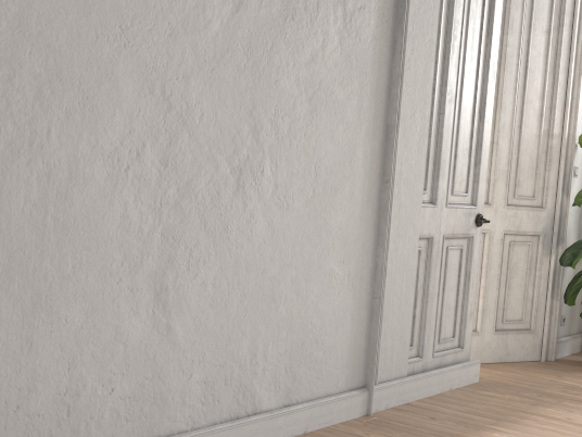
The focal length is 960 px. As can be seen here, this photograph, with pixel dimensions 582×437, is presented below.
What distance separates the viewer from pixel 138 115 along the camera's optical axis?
3.47 m

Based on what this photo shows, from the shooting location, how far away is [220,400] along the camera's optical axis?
3.97 meters

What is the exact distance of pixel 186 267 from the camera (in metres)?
3.74

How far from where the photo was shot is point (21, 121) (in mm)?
3092

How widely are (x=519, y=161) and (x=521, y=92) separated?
1.50 ft

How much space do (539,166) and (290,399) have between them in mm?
2976

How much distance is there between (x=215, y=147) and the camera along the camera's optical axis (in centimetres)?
380

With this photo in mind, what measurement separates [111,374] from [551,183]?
3.99m

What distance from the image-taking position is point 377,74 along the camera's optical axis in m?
4.65

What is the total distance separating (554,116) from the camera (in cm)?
650

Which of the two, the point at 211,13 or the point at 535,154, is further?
the point at 535,154

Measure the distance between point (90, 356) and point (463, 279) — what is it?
284 centimetres

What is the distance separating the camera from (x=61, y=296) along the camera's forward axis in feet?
10.8

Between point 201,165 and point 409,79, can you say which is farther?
point 409,79

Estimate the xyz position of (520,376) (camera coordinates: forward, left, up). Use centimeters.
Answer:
(605, -147, -101)

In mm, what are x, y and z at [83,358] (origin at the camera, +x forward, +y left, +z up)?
(3378, 715, -482)

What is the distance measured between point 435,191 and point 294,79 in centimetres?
143

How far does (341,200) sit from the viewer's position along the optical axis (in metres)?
4.51

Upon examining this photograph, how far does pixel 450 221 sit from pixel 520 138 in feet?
4.24

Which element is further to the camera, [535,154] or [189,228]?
[535,154]

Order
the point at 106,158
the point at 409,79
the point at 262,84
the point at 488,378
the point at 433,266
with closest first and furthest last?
the point at 106,158 → the point at 262,84 → the point at 409,79 → the point at 433,266 → the point at 488,378

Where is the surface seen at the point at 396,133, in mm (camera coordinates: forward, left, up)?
(4823, -533, 429)

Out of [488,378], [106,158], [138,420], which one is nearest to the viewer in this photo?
[106,158]
